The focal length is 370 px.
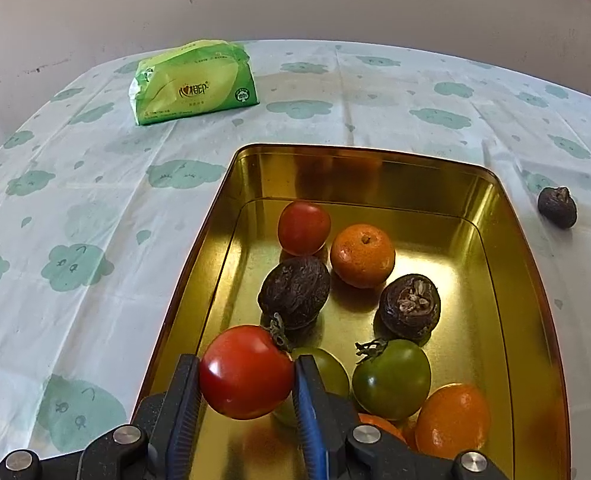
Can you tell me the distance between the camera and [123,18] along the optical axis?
0.711 meters

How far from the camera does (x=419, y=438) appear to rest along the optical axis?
135mm

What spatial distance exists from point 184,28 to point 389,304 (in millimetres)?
829

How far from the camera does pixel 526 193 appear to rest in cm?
28.1

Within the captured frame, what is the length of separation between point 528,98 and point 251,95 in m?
0.417

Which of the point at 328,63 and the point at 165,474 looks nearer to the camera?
the point at 165,474

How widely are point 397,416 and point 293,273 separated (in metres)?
0.087

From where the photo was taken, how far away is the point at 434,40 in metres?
0.702

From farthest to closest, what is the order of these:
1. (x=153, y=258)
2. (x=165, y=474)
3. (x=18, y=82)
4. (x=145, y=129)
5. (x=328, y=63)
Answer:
(x=18, y=82)
(x=328, y=63)
(x=145, y=129)
(x=153, y=258)
(x=165, y=474)

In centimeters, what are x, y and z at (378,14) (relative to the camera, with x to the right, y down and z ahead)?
(19.7, -49.8, 68.4)

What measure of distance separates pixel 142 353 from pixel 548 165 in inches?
16.10

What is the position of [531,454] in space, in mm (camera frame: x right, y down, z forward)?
(117, 95, 124)

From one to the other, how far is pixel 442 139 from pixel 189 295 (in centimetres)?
29.0

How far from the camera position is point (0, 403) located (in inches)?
5.91

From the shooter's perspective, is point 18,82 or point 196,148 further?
point 18,82

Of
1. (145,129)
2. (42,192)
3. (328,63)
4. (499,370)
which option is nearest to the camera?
(499,370)

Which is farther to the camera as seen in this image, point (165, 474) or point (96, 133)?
point (96, 133)

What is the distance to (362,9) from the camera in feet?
2.229

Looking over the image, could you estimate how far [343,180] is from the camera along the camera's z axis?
24.4 centimetres

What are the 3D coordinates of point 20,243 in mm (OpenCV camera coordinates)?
(-230, -2, 245)

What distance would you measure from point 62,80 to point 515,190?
110.0 centimetres

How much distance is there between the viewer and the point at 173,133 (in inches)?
13.55

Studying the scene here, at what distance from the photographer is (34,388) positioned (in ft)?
0.527
